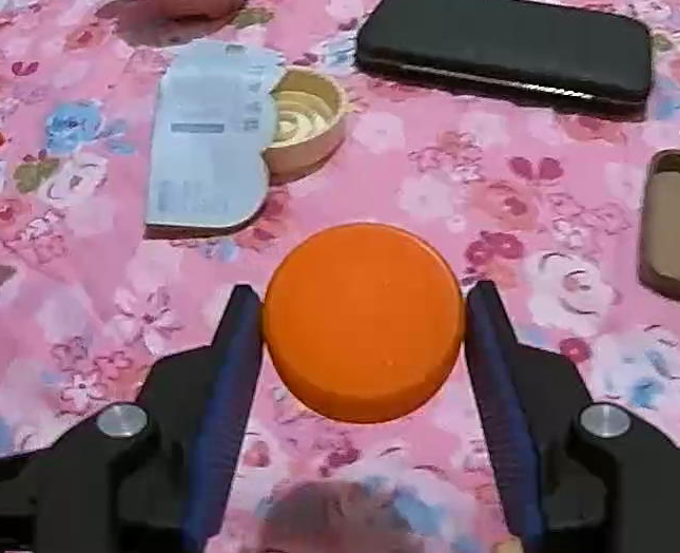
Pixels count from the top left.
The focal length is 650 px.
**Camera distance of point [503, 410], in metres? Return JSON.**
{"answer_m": 0.09}

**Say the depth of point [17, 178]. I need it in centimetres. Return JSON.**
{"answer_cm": 29}

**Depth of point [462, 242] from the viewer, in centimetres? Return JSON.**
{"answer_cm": 24}

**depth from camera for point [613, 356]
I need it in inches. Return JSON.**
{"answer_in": 8}

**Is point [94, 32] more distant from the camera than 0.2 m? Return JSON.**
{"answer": true}

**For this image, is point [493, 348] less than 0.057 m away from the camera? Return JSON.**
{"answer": false}

